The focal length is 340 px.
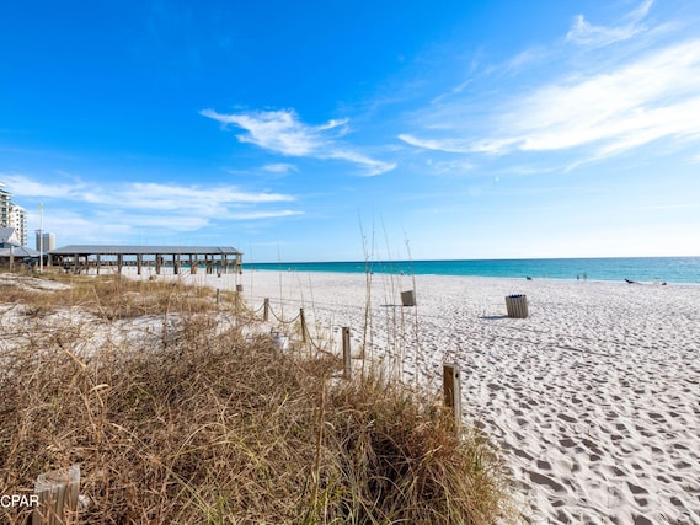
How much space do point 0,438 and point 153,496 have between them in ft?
2.39

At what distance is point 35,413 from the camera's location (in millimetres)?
1615

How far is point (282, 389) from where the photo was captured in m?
2.45

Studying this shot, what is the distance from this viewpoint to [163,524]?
1.42 metres

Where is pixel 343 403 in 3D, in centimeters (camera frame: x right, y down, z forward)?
(-5, 105, 254)

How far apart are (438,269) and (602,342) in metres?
58.4

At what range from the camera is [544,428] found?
329cm

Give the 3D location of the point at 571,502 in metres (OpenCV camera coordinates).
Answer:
(1.47, 1.60, 2.31)

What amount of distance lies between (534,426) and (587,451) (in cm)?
48

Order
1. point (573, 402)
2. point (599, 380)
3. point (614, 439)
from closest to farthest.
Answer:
point (614, 439) < point (573, 402) < point (599, 380)

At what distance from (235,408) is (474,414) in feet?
8.33

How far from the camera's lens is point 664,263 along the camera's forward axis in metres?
64.3

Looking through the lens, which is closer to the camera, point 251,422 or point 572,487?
point 251,422

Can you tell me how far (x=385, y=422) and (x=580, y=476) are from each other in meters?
1.57

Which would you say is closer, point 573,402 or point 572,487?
point 572,487

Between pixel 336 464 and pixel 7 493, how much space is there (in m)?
1.42

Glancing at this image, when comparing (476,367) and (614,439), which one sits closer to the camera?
(614,439)

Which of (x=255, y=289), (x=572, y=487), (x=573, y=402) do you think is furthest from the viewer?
(x=255, y=289)

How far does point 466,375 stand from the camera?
483cm

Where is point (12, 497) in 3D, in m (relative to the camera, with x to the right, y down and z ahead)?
(-1.30, 0.91, 1.30)

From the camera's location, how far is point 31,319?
8.89 ft

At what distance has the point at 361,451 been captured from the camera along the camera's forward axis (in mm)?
2085

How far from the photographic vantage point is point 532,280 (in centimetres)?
2778
